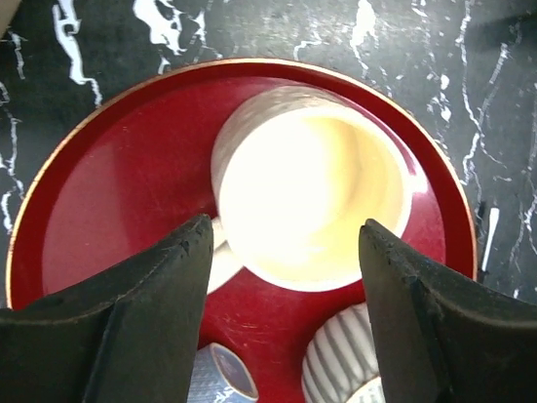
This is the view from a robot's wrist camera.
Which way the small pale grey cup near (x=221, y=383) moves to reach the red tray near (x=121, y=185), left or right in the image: left.
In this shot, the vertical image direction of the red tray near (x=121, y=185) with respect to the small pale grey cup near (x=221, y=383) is up.
